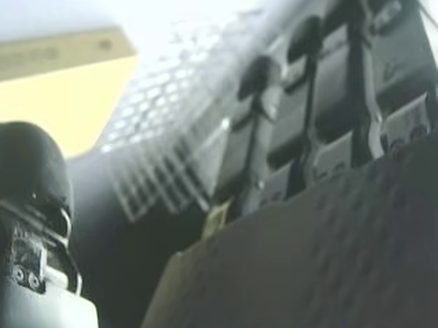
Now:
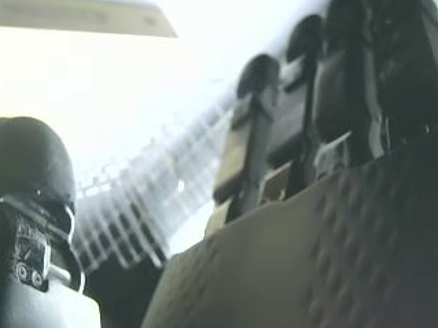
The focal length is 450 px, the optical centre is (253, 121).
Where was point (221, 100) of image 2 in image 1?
[261, 36]
